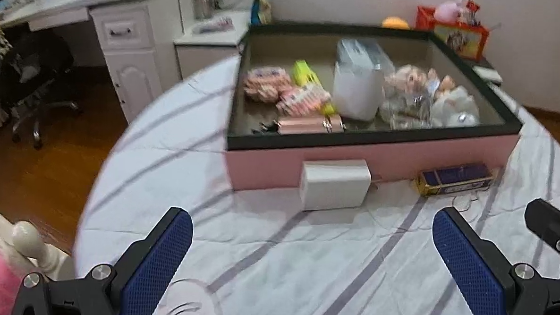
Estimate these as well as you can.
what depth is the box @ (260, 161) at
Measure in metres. 0.22 metres
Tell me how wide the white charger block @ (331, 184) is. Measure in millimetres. 52 millimetres
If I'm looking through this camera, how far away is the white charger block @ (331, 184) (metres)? 0.21 metres
